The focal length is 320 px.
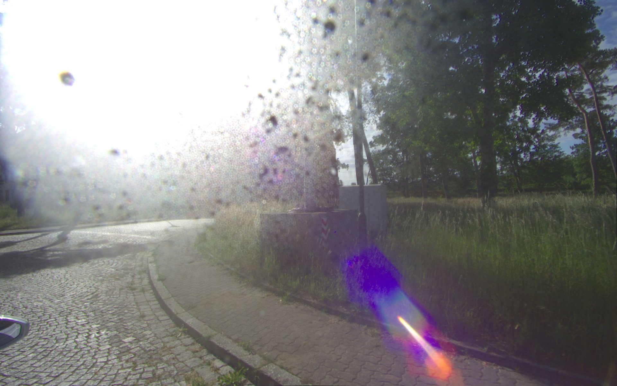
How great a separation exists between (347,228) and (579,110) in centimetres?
1490

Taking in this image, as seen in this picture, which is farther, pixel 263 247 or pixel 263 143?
pixel 263 143

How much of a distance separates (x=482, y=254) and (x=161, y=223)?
1914 cm

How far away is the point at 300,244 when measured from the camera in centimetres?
531

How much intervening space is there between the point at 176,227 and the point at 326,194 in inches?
359

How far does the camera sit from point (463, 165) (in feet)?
56.1

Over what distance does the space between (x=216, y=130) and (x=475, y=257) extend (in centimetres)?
1940

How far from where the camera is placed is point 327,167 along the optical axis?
12563 mm

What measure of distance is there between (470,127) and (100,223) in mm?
22084

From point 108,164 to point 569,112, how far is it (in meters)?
54.6

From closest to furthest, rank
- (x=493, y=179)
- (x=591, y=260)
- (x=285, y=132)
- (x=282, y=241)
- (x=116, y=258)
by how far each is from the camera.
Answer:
(x=591, y=260), (x=282, y=241), (x=116, y=258), (x=493, y=179), (x=285, y=132)

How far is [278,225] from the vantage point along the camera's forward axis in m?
5.68

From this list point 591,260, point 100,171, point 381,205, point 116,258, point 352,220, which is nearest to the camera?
point 591,260

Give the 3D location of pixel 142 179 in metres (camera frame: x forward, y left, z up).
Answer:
(44.45, 23.50, 2.67)

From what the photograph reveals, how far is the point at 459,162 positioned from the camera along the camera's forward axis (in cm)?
1762

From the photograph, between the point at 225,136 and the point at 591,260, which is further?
the point at 225,136

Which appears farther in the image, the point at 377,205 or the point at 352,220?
the point at 377,205

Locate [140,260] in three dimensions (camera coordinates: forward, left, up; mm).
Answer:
(8431, 4501, -1571)

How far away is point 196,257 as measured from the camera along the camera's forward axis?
805 cm

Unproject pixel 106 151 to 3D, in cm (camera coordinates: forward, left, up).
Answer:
(4856, 3120, 704)

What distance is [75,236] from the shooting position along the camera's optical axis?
13475 millimetres

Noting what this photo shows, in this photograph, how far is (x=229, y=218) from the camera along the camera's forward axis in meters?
9.74

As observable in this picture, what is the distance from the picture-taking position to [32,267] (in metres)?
7.33
